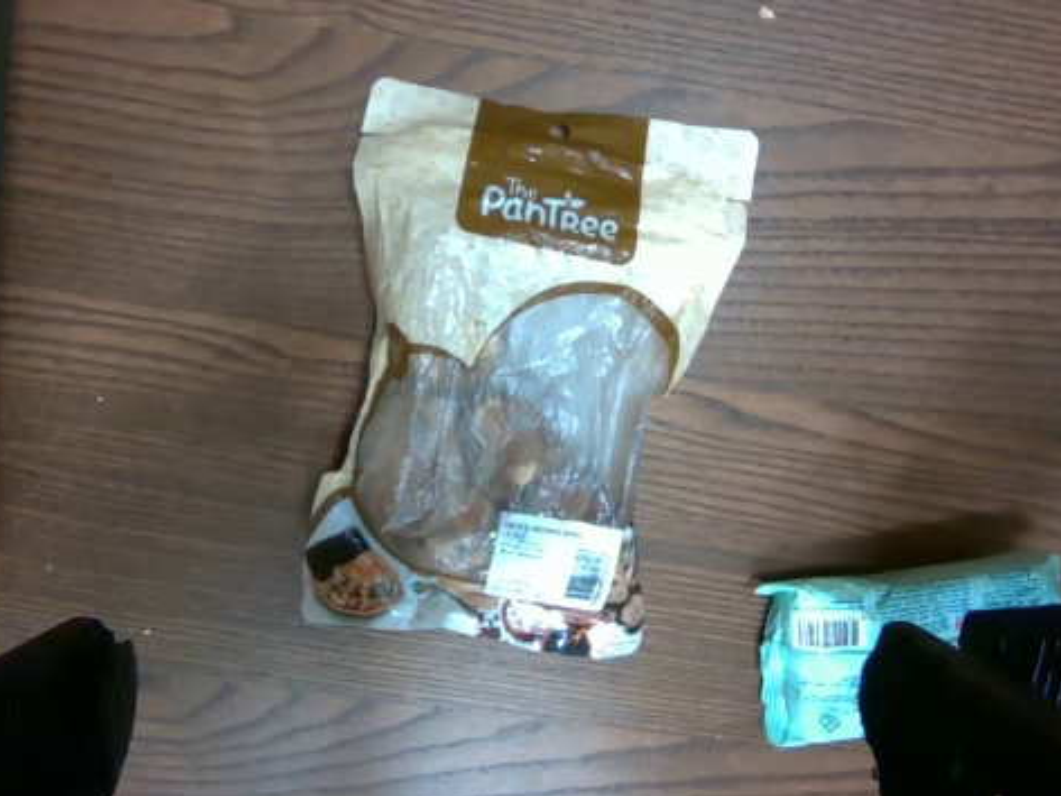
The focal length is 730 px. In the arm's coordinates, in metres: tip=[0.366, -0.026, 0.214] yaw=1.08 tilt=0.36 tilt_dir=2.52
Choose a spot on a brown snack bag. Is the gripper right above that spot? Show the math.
Brown snack bag: at (552, 220)
Where the gripper would land: (452, 443)
Offset right in the picture ≈ 0.038 m
Offset up in the picture ≈ 0.086 m
Picture right, in the arm's axes = (cos(yaw), sin(yaw)) = (cos(1.08), sin(1.08)) = (0.471, 0.882)
Picture up, in the arm's axes = (-sin(yaw), cos(yaw)) = (-0.882, 0.471)
Move = offset right · picture right + offset up · picture up = 0.038 · (0.471, 0.882) + 0.086 · (-0.882, 0.471) = (-0.058, 0.074) m
New position = tip + move = (0.366, -0.026) + (-0.058, 0.074) = (0.308, 0.048) m
Distance to move = √((-0.058)² + 0.074²) = 0.094 m
Lined up (within 0.02 m)? 0.094 ≥ 0.02, so no
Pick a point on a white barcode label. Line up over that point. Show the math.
White barcode label: at (822, 628)
Where the gripper would land: (452, 443)
Offset right in the picture ≈ 0.158 m
Offset up in the picture ≈ -0.080 m
Picture right, in the arm's axes = (cos(yaw), sin(yaw)) = (cos(1.08), sin(1.08)) = (0.471, 0.882)
Picture up, in the arm's axes = (-sin(yaw), cos(yaw)) = (-0.882, 0.471)
Move = offset right · picture right + offset up · picture up = 0.158 · (0.471, 0.882) + (-0.080) · (-0.882, 0.471) = (0.145, 0.102) m
New position = tip + move = (0.366, -0.026) + (0.145, 0.102) = (0.511, 0.076) m
Distance to move = √(0.145² + 0.102²) = 0.177 m
Lined up to begin with (within 0.02 m)? 0.177 ≥ 0.02, so no
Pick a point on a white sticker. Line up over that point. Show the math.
White sticker: at (552, 561)
Where the gripper would land: (452, 443)
Offset right in the picture ≈ 0.041 m
Offset up in the picture ≈ -0.046 m
Picture right, in the arm's axes = (cos(yaw), sin(yaw)) = (cos(1.08), sin(1.08)) = (0.471, 0.882)
Picture up, in the arm's axes = (-sin(yaw), cos(yaw)) = (-0.882, 0.471)
Move = offset right · picture right + offset up · picture up = 0.041 · (0.471, 0.882) + (-0.046) · (-0.882, 0.471) = (0.060, 0.014) m
New position = tip + move = (0.366, -0.026) + (0.060, 0.014) = (0.426, -0.012) m
Distance to move = √(0.060² + 0.014²) = 0.062 m
Lined up to begin with (within 0.02 m)? 0.062 ≥ 0.02, so no
